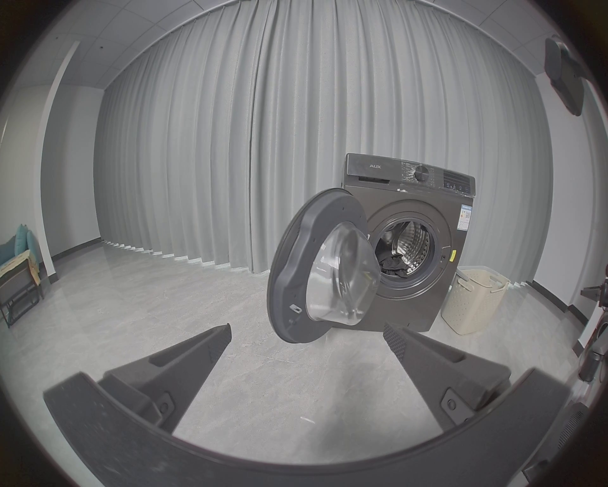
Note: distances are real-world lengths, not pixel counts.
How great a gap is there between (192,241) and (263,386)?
1.411 m

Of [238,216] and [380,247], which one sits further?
[238,216]

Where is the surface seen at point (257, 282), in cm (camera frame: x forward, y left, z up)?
(123.1, 35.2, -31.1)

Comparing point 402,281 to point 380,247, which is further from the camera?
point 380,247

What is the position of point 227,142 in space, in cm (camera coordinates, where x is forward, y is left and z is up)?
(105.6, 56.6, 75.3)

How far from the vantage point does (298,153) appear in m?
1.047

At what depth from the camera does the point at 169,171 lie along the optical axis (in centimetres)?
120.7

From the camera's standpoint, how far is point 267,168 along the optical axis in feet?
3.657

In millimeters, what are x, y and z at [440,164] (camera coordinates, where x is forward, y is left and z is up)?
(894, -993, 568)

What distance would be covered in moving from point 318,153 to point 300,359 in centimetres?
121.7

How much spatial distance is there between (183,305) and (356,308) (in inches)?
42.33

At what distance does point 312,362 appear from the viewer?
623mm

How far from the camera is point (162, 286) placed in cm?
103.9

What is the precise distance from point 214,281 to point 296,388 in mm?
1002

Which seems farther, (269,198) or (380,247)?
(269,198)

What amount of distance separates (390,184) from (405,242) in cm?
45.7

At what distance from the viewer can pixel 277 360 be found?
624 mm

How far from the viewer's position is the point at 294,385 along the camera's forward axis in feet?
1.701

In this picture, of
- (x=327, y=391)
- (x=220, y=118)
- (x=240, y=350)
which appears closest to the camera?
(x=327, y=391)

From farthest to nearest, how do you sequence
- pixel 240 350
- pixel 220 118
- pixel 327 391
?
pixel 220 118, pixel 240 350, pixel 327 391

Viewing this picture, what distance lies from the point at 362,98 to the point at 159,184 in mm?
1913

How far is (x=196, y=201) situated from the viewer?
1.234 metres

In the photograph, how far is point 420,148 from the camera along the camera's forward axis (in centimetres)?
87.7
